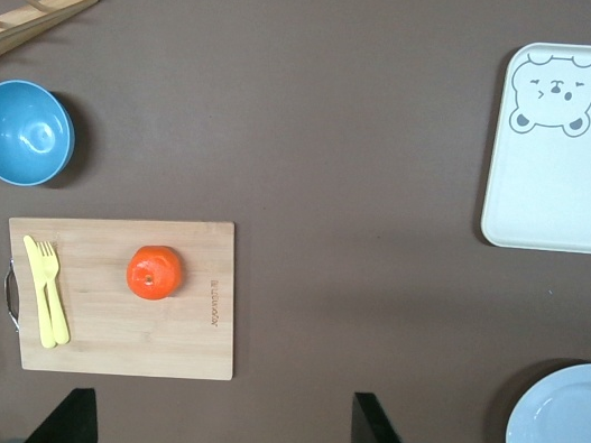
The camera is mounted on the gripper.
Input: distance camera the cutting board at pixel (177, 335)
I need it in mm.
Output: 648 mm.
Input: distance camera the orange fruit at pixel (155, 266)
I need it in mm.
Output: 573 mm.
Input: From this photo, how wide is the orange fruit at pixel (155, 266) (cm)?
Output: 7.2 cm.
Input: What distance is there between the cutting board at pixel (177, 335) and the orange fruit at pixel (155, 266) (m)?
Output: 0.131 m.
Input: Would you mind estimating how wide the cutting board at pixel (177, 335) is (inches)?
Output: 12.7 in.
